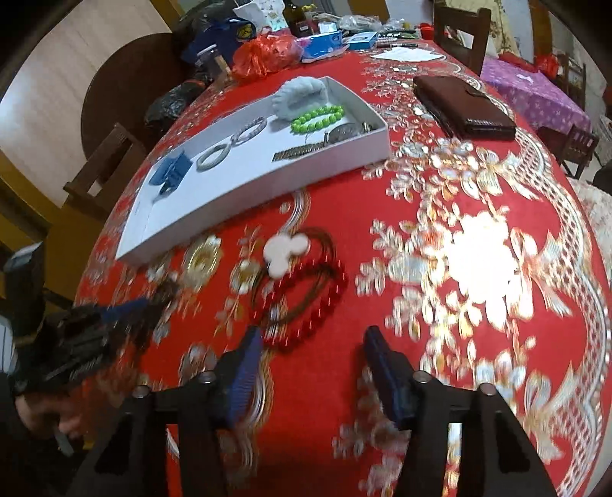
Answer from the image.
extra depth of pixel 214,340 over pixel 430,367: 0.054 metres
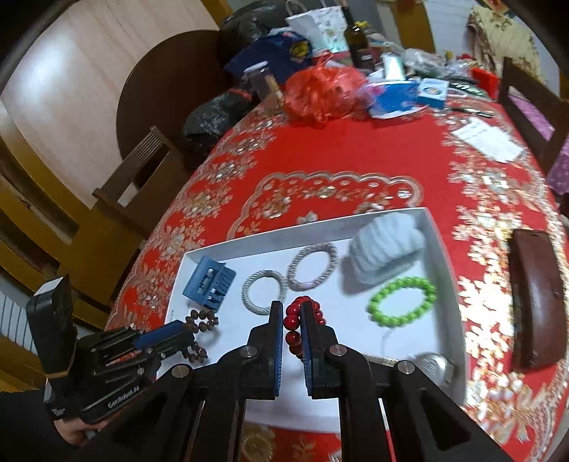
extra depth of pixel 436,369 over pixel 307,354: 0.057 metres
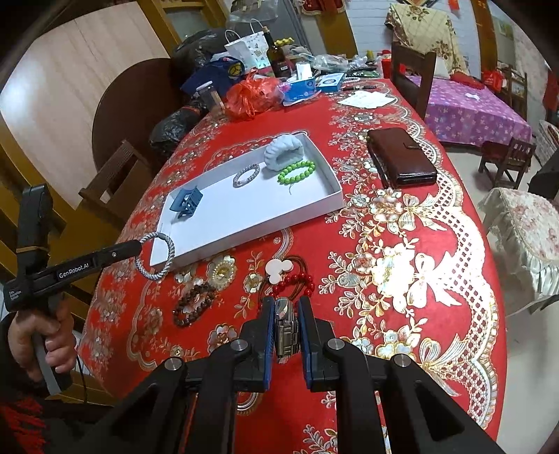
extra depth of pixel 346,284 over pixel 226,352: 0.171 metres
